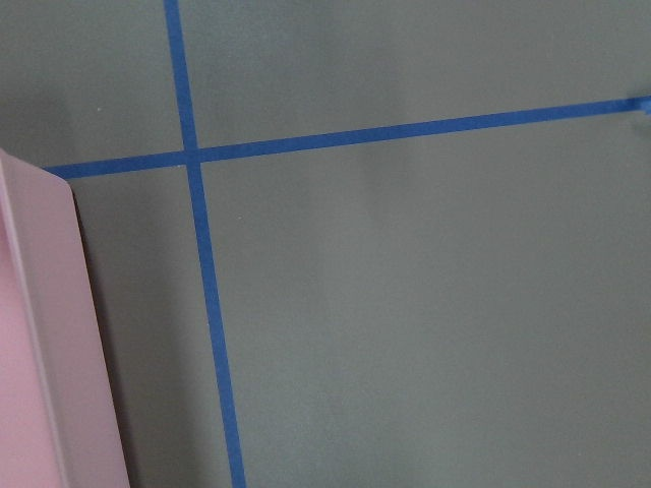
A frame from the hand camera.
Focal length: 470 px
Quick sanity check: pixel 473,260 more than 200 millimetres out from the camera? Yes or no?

Yes

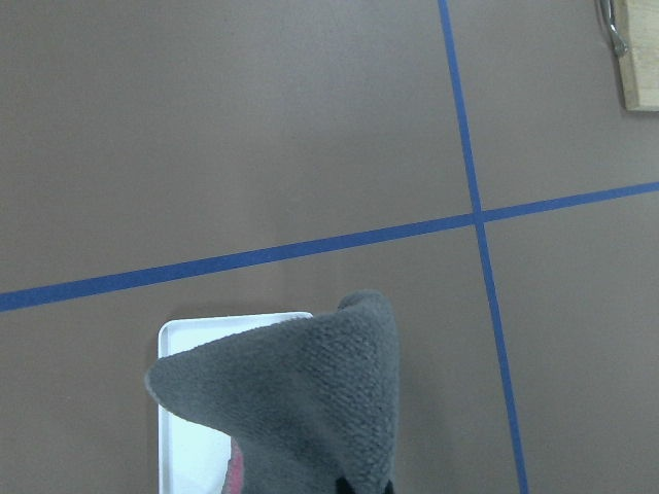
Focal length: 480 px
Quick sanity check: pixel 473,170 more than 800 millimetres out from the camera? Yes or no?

No

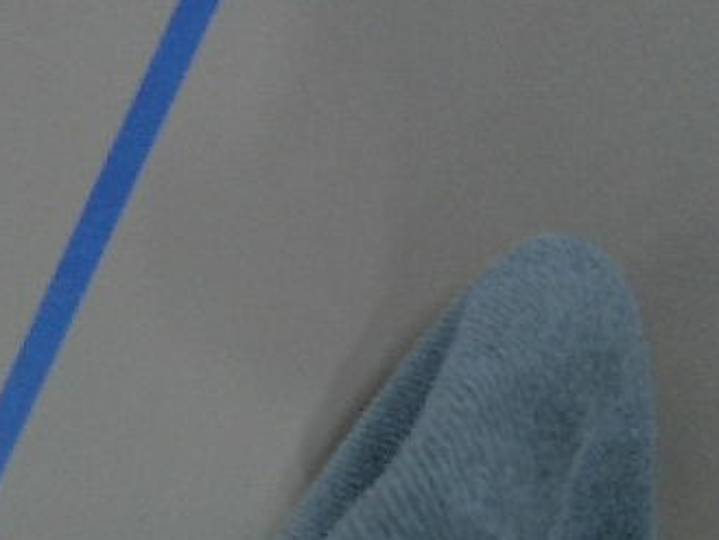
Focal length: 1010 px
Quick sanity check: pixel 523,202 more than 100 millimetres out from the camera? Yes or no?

Yes

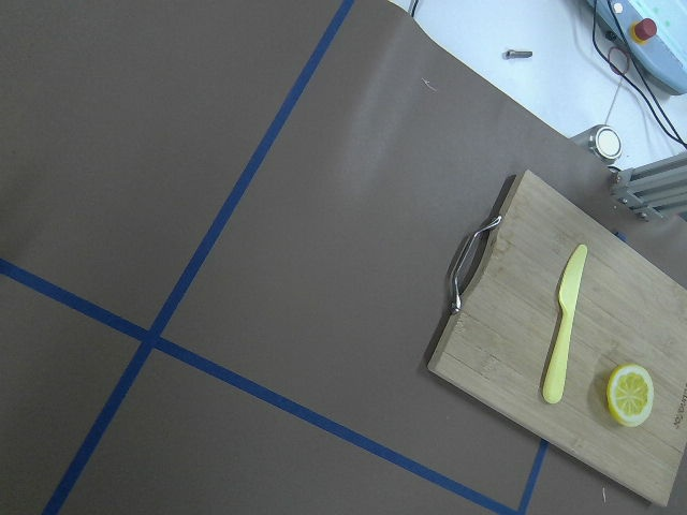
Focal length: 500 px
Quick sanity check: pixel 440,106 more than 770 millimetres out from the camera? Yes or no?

No

